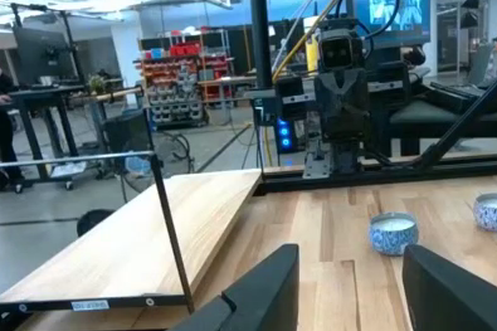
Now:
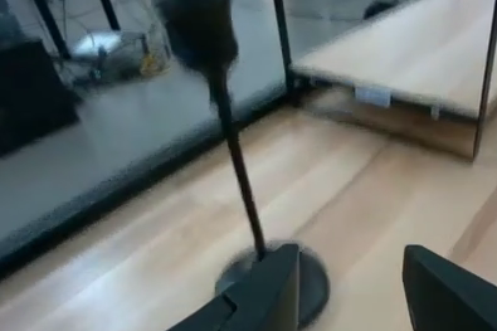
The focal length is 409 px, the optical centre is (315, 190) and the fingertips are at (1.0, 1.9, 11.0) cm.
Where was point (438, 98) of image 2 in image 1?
[149, 292]
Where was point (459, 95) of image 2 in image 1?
[166, 284]
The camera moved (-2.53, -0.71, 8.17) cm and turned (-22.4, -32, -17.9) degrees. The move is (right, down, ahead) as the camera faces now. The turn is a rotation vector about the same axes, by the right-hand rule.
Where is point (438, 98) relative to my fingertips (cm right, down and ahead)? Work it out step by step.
In image 1: (149, 292)
Lens distortion: small
Without the rotation = (149, 292) rotated by (22.4, 32, 17.9) degrees = (389, 110)
Parallax in x = 389 - 438 = -49 px
Pixels from centre = 389 - 315 = 74 px
Depth = (focal length * move right - pixels from centre * move ahead) / parallax = (409 * (-2.53) - 74 * 8.17) / (-49) = (-1034.77 - 604.58) / (-49) = -1639.35 / (-49) = 33.5 cm
Right of the camera = (x - centre x) * depth / focal length = (438 - 315) * 33.5 / 409 = 10.1 cm
Down from the camera = (y - centre y) * depth / focal length = (98 - 190) * 33.5 / 409 = -7.5 cm
Offset = (right, down, depth) - fingertips = (10.1, -7.5, 33.5) - (1.0, 1.9, 11.0) = (9.1, -9.4, 22.5) cm
Between the fingers? no
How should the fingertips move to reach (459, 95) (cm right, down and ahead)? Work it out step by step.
In image 1: (166, 284)
Lens distortion: small
Without the rotation = (166, 284) rotated by (22.4, 32, 17.9) degrees = (406, 107)
Parallax in x = 406 - 459 = -53 px
Pixels from centre = 406 - 315 = 91 px
Depth = (focal length * move right - pixels from centre * move ahead) / parallax = (409 * (-2.53) - 91 * 8.17) / (-53) = (-1034.77 - 743.47) / (-53) = -1778.24 / (-53) = 33.6 cm
Right of the camera = (x - centre x) * depth / focal length = (459 - 315) * 33.6 / 409 = 11.8 cm
Down from the camera = (y - centre y) * depth / focal length = (95 - 190) * 33.6 / 409 = -7.8 cm
Offset = (right, down, depth) - fingertips = (11.8, -7.8, 33.6) - (1.0, 1.9, 11.0) = (10.8, -9.7, 22.6) cm
Between the fingers? no
